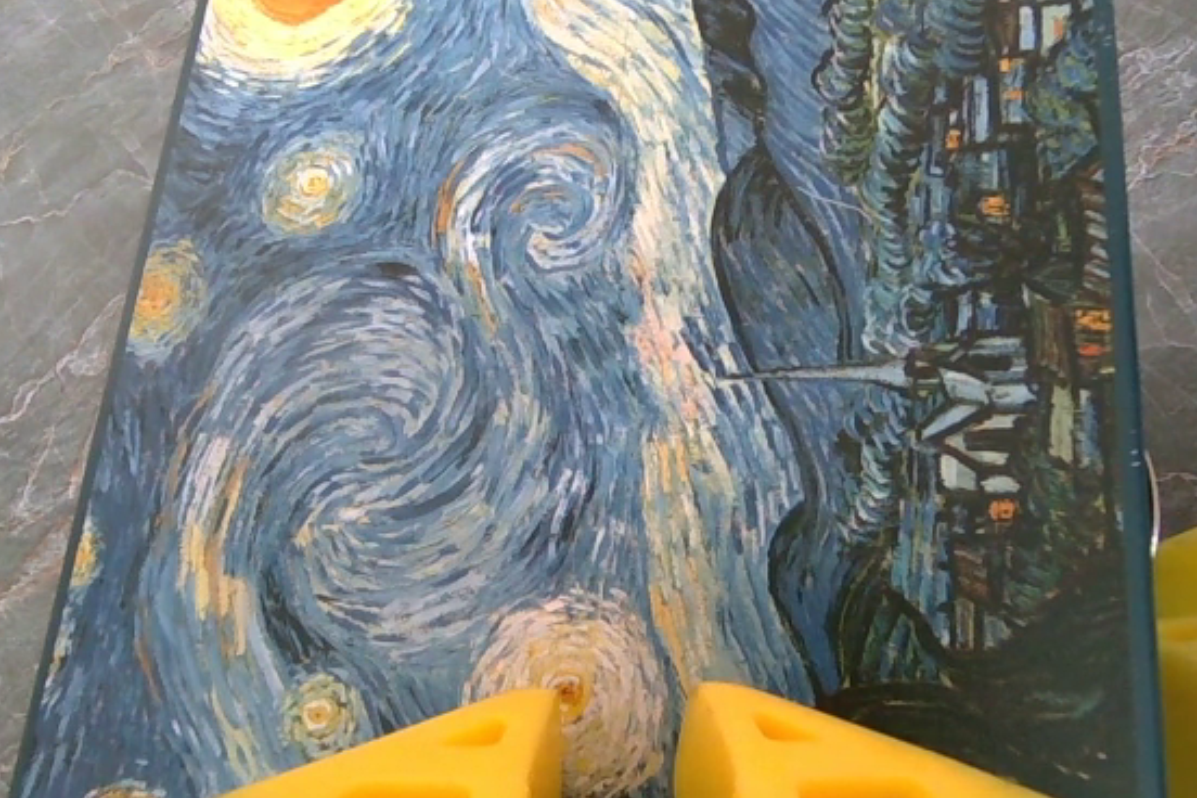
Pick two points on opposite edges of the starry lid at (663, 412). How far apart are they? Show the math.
Actual size ~ 13.2 cm
Edges: (103, 412), (1135, 412)
Apparent size = 1135 - 103 = 1032 px
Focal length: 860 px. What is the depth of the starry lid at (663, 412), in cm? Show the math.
Distance = focal length * actual size / apparent size = 860 * 13.2 / 1032 = 11.0 cm
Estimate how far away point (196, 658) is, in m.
0.105
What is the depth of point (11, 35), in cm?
21.4
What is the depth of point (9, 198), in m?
0.204
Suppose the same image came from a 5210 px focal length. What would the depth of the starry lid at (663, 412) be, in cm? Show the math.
Distance = focal length * actual size / apparent size = 5210 * 13.2 / 1032 = 66.6 cm
